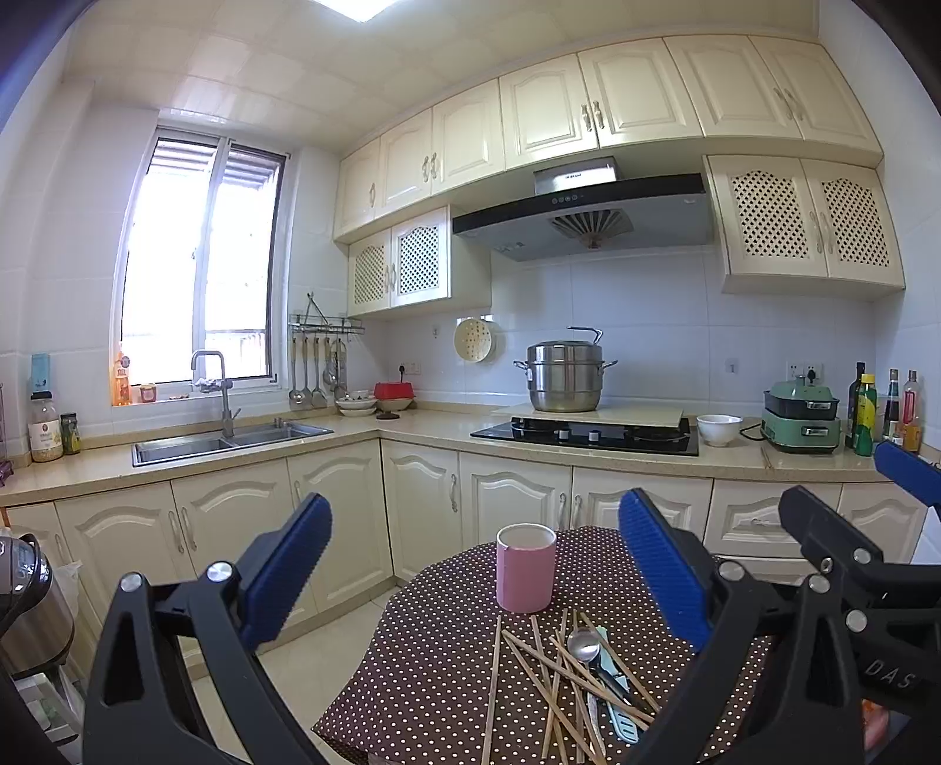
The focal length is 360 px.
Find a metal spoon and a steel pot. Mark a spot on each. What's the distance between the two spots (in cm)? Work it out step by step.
Metal spoon: at (584, 643), depth ≈ 31.7 cm
Steel pot: at (565, 377), depth ≈ 119.6 cm
Offset in the image plane ≈ 38.1 cm
Depth offset = 119.6 - 31.7 = 87.9 cm
Total distance = √(offset in the image plane² + depth offset²) = √(38.1² + 87.9²) = 95.8 cm
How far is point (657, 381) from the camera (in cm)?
132.1
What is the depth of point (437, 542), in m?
1.316
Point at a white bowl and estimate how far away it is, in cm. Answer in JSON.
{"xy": [719, 428], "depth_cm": 87.1}
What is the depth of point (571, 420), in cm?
111.2
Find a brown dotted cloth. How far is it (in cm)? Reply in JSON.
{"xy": [424, 677], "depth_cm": 30.9}
